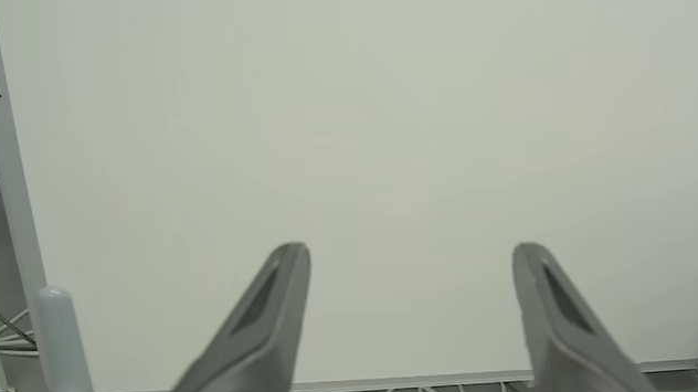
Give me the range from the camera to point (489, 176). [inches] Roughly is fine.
26 in
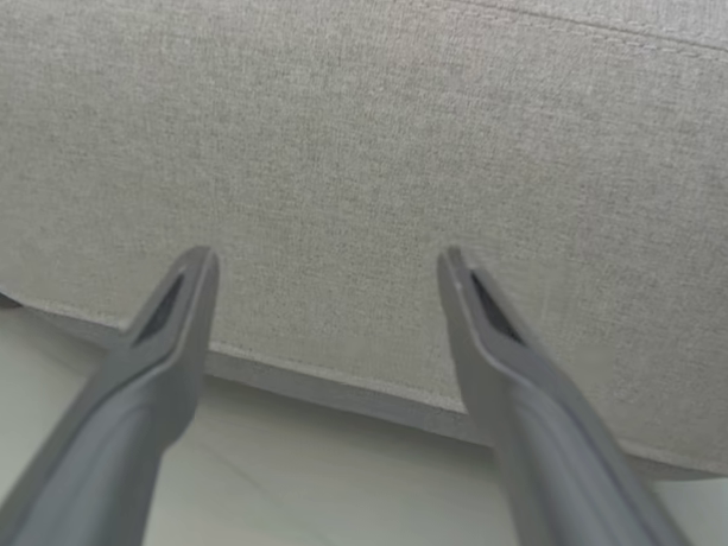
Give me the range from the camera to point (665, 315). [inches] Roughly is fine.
10 in
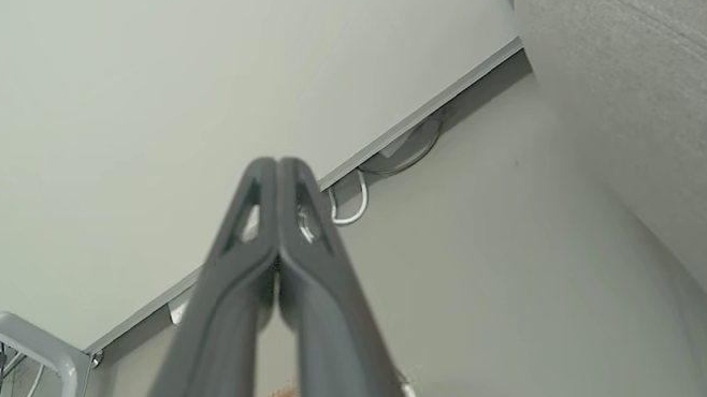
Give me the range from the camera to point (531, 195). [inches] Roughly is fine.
27 in
